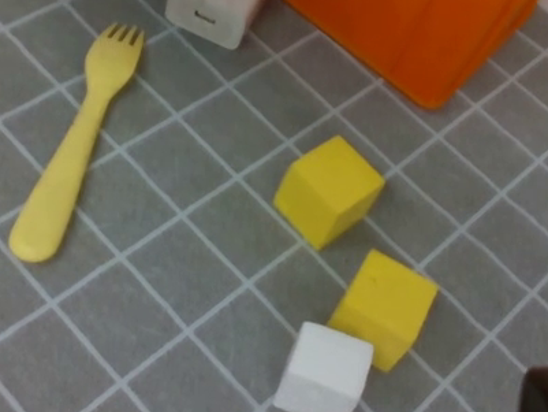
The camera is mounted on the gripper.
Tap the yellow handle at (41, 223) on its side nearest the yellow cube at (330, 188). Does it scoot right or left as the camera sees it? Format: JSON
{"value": "left"}
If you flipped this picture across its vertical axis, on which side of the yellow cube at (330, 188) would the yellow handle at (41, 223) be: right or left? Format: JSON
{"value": "right"}
